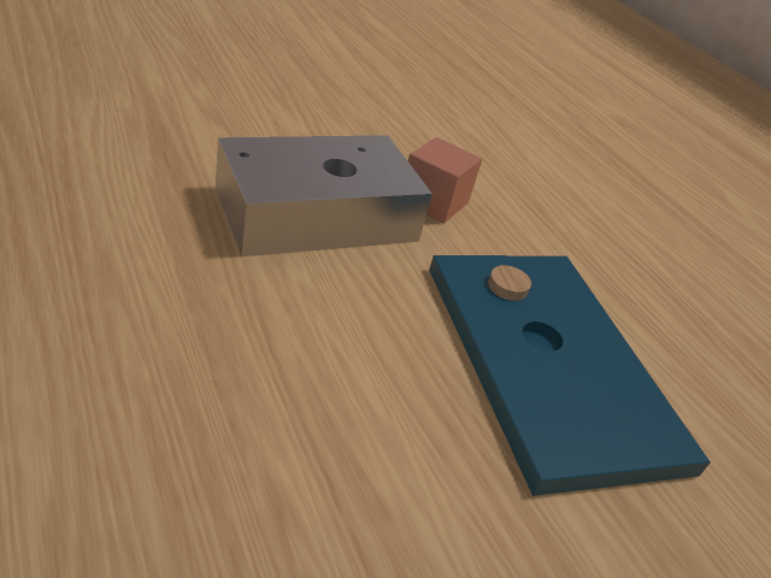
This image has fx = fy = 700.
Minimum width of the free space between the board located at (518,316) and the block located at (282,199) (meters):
0.026 m
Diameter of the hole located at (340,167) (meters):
0.019 m
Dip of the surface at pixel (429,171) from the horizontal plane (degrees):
89°
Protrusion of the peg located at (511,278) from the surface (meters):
0.006 m
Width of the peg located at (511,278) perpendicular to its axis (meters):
0.022 m
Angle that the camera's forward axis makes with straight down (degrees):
51°
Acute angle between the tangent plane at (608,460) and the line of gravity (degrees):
90°
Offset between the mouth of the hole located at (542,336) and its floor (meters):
0.007 m
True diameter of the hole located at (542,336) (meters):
0.021 m
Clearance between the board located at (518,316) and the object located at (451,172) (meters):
0.045 m
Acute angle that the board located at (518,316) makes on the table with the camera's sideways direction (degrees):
75°
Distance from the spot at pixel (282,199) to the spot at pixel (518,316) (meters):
0.135 m
